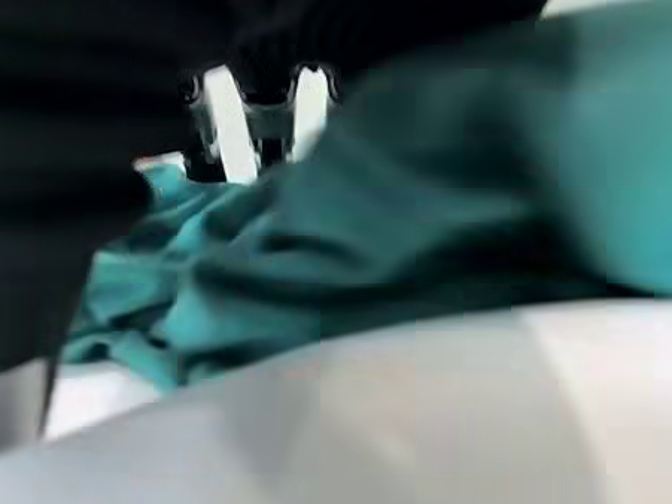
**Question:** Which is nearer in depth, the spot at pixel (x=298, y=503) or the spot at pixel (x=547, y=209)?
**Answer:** spot at pixel (x=298, y=503)

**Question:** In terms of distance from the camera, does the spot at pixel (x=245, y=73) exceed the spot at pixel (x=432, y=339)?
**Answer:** yes

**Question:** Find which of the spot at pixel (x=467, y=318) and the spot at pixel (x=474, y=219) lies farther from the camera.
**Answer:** spot at pixel (x=474, y=219)

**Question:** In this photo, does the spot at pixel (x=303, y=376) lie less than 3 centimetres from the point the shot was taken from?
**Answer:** no

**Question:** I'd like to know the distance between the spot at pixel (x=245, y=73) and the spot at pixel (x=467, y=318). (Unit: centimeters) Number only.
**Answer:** 11.2

